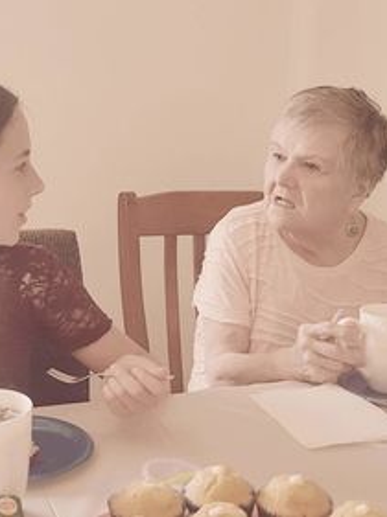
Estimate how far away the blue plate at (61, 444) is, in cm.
102.1
